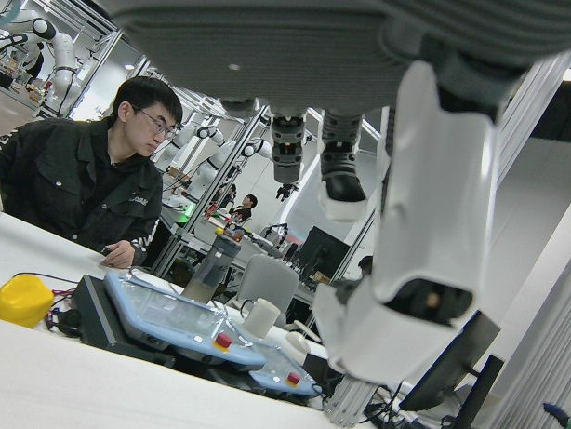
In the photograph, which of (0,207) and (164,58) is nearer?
(164,58)

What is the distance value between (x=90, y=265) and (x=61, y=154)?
0.456m

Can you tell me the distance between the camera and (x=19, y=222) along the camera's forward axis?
1082mm

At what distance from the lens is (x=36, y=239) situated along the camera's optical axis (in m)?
1.044

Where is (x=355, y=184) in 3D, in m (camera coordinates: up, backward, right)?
(0.015, -0.214, 0.035)

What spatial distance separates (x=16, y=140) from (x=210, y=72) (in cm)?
149.2

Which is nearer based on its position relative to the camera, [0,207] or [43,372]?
[43,372]

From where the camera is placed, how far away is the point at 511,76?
0.242 feet

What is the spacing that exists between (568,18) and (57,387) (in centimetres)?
52.2

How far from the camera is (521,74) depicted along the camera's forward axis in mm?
74

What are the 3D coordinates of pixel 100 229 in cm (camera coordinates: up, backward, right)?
(-4.8, -140.4, -59.9)

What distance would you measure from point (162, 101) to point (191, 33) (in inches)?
53.68

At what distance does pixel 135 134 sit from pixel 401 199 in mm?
1424

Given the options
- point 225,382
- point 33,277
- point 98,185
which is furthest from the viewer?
point 98,185

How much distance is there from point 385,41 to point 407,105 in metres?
0.013

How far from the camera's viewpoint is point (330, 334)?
109 mm

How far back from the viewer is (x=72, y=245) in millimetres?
1152

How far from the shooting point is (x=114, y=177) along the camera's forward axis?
1445mm

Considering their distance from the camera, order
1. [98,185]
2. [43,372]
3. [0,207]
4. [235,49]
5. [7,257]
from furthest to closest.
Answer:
[98,185], [0,207], [7,257], [43,372], [235,49]

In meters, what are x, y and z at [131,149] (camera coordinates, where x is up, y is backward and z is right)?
(0.219, -1.451, -0.517)

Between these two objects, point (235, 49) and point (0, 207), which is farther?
point (0, 207)

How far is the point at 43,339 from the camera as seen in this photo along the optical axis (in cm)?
51.6

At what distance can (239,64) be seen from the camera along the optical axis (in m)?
0.093
